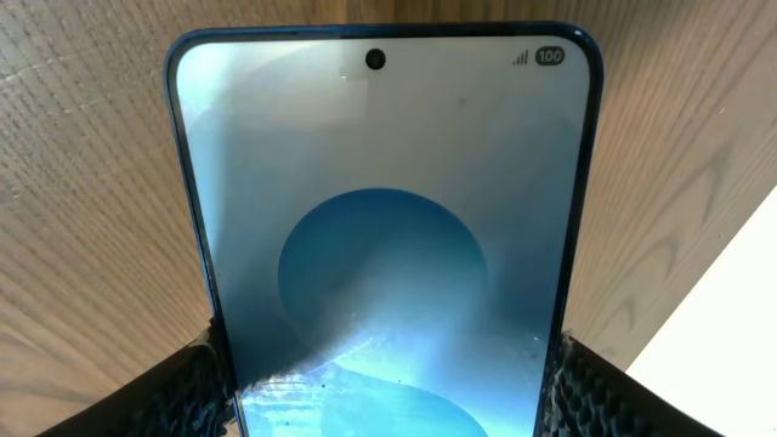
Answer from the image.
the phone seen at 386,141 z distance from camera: 2.9 inches.
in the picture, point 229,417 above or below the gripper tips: Below.
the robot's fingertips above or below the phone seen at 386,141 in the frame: Below.
